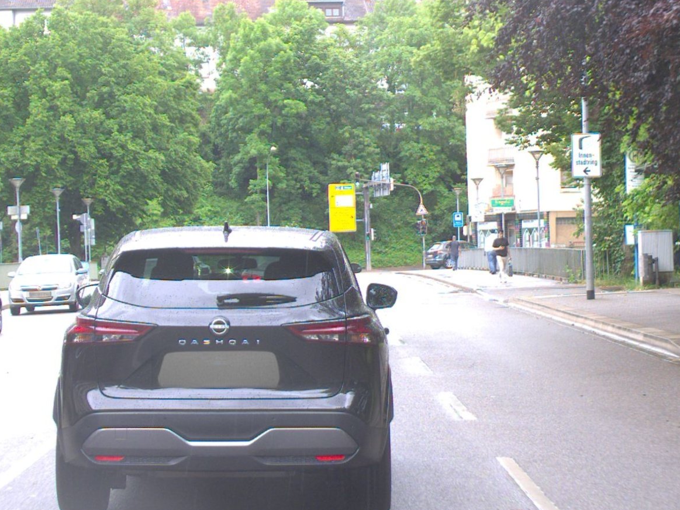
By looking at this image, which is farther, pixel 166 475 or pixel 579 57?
pixel 579 57

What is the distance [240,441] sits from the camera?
393 inches

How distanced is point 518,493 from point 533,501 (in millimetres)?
102

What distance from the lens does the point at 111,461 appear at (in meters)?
9.97

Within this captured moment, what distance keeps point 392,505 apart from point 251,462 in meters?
0.76

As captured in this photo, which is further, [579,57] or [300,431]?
[579,57]

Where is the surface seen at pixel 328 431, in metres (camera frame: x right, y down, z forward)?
(-0.06, 0.87, 9.93)

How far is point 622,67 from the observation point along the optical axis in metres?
29.9

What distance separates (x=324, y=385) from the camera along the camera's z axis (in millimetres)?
10015

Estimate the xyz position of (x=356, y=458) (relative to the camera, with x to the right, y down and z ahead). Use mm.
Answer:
(84, 1011, 9988)

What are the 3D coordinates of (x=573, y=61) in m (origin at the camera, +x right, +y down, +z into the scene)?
(3.63, -2.99, 31.17)

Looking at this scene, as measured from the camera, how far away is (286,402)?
9.92 metres

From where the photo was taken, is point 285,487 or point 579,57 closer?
point 285,487

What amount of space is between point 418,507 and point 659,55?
13742 mm

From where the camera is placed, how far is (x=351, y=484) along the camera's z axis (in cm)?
1017

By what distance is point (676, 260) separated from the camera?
46.6m

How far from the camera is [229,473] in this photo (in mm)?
9947

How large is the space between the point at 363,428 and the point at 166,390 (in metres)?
1.00

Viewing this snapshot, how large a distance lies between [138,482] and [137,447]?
17 centimetres

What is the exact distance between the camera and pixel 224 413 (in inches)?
391

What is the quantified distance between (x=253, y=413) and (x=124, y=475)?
71cm
